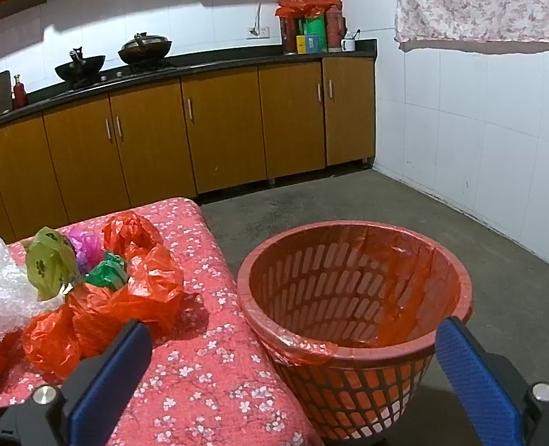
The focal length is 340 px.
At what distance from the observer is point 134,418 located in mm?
230

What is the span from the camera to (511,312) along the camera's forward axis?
0.889 metres

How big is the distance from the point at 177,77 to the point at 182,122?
23.8cm

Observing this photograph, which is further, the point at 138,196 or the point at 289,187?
the point at 289,187

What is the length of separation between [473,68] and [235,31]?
153.6 centimetres

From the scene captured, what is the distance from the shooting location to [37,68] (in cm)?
165.8

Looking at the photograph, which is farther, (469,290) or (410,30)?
(410,30)

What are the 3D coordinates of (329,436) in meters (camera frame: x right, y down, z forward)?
(0.068, 0.283, 0.386)

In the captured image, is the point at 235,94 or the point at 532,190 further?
the point at 235,94

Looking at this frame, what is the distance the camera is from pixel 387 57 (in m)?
1.748

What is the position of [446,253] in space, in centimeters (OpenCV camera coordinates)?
(22.6, 4.0, 40.9)

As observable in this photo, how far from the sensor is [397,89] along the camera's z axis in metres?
1.761

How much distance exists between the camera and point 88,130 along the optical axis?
150.5cm

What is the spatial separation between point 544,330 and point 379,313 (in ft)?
2.407

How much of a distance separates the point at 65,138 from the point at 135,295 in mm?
1591

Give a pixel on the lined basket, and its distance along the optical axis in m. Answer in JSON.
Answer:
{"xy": [354, 299], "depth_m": 0.542}

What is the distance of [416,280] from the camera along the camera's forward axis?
1.507 ft

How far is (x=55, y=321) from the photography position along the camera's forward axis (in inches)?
9.42
